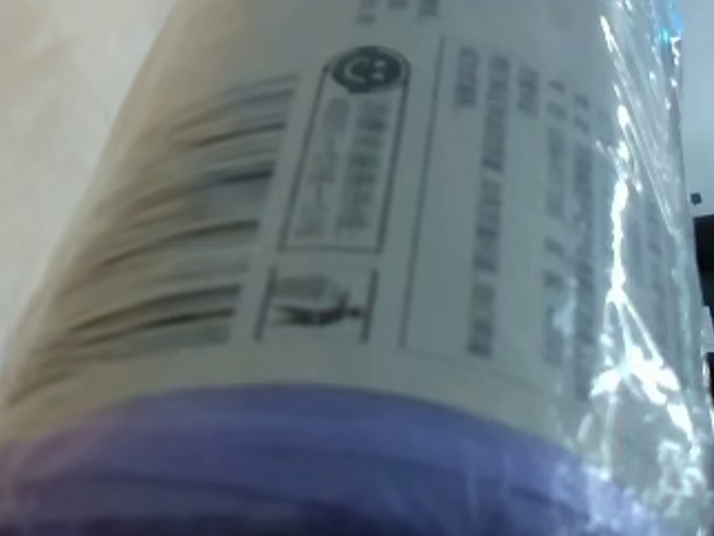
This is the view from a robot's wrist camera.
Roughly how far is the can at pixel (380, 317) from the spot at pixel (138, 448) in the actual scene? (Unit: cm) about 1.6 centimeters
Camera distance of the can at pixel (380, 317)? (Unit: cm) about 7.8 centimeters
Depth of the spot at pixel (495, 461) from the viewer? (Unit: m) about 0.072 meters
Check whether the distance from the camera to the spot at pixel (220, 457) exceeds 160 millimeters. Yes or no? no
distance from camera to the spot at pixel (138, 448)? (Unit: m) about 0.073 meters
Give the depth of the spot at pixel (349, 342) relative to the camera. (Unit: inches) about 3.0 inches
